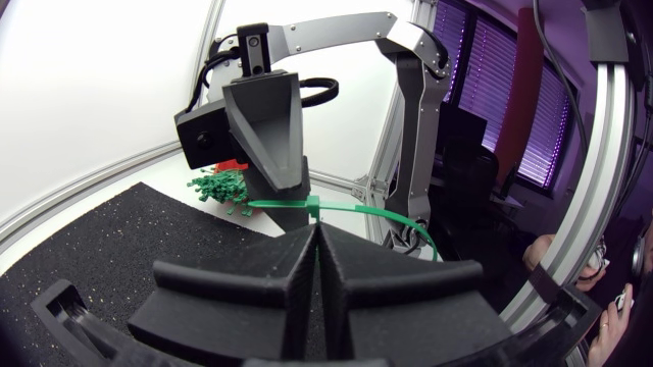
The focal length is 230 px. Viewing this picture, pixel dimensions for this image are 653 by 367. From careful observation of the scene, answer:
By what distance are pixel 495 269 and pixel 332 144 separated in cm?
96.1

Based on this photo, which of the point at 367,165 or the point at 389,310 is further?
the point at 367,165

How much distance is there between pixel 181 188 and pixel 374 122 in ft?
2.038

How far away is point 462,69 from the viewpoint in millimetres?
1992

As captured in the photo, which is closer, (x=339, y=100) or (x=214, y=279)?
(x=214, y=279)

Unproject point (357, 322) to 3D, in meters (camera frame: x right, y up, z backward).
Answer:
(0.007, -0.027, -0.032)

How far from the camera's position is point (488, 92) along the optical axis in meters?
2.035

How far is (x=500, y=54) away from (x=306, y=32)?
2977 millimetres

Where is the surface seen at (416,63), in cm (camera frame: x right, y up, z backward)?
(13.7, 14.1, -27.4)

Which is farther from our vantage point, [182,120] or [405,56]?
[405,56]

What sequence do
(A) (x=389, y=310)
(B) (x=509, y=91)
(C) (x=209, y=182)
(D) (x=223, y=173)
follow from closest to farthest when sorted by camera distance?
1. (A) (x=389, y=310)
2. (C) (x=209, y=182)
3. (D) (x=223, y=173)
4. (B) (x=509, y=91)

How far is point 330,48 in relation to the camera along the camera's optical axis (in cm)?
68.6

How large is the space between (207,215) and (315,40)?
407mm

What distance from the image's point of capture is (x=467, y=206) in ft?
3.855

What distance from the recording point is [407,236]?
365mm

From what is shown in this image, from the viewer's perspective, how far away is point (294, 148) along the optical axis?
11.6cm

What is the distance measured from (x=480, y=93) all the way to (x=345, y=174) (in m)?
2.325

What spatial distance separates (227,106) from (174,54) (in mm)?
725

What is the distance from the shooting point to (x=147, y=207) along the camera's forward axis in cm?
40.0

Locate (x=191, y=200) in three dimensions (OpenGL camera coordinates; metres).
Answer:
(-0.304, -0.083, -0.499)

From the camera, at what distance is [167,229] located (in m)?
0.367

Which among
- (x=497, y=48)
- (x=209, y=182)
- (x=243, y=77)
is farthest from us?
(x=497, y=48)

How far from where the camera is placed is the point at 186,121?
0.161 metres
